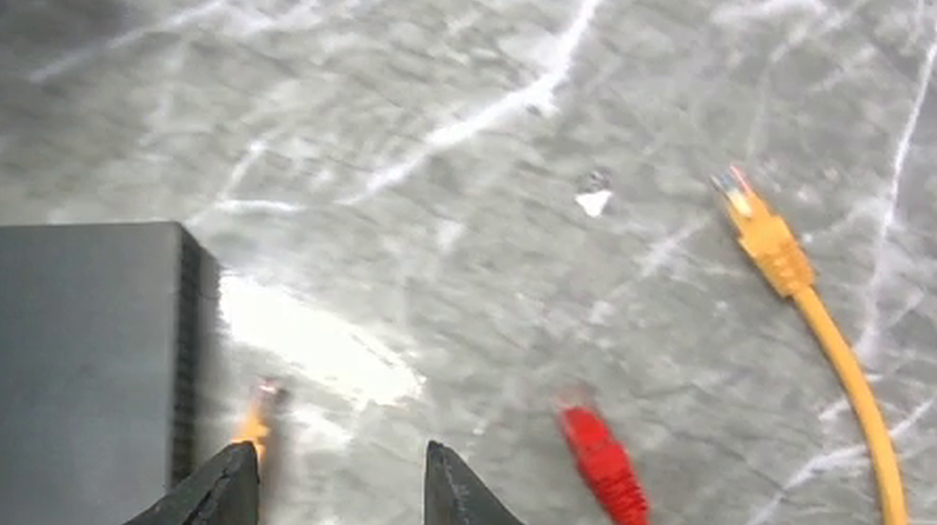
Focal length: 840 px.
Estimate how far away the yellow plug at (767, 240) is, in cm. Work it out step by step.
Actual size ≈ 4.4 cm
Endpoints: (724, 176), (800, 290)
Size in the image = sqrt((800 - 724)^2 + (290 - 176)^2) = 137 px
Distance = focal length * actual size / size in the image = 840 * 4.4 / 137 = 27.0 cm
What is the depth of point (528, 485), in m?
0.25
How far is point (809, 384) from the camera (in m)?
0.25
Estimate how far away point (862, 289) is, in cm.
25.4
